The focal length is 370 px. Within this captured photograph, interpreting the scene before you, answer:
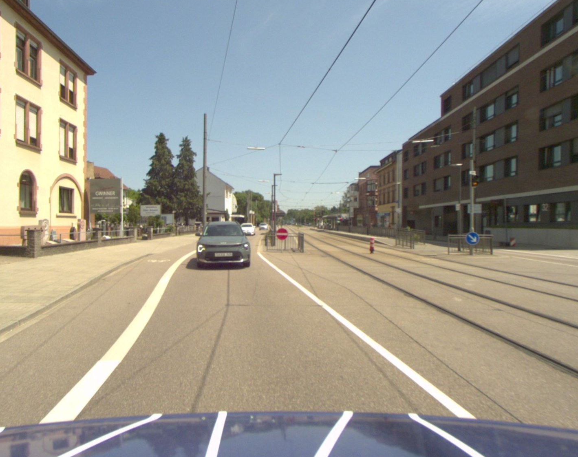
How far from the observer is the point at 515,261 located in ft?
57.4

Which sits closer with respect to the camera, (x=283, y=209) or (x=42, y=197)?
(x=42, y=197)

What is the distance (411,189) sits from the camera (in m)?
60.9

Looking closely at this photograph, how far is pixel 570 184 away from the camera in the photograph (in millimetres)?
28992

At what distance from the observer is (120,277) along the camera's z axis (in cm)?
1061

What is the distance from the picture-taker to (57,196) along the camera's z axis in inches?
737

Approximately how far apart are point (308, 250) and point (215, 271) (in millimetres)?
10302

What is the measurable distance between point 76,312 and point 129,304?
3.39ft

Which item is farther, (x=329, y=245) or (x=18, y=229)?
(x=329, y=245)

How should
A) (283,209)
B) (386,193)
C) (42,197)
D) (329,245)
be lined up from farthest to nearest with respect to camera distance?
1. (386,193)
2. (283,209)
3. (329,245)
4. (42,197)

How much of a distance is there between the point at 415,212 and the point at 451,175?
1624 centimetres

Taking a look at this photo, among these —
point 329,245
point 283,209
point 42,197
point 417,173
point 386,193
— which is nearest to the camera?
point 42,197

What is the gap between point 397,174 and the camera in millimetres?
68213

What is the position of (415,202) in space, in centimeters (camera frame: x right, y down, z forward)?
(1769, -386, 5930)

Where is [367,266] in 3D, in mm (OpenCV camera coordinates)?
(2650, 1413, 14448)

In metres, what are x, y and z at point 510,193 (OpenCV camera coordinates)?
(18.21, -3.03, 35.78)

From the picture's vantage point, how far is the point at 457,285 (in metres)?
10.7

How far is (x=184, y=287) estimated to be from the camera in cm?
918

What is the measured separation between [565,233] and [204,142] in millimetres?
28378

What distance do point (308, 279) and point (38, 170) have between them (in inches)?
597

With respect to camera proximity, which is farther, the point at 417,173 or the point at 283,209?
the point at 417,173

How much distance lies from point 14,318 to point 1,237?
1155cm

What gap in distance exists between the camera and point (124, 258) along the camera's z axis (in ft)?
48.6
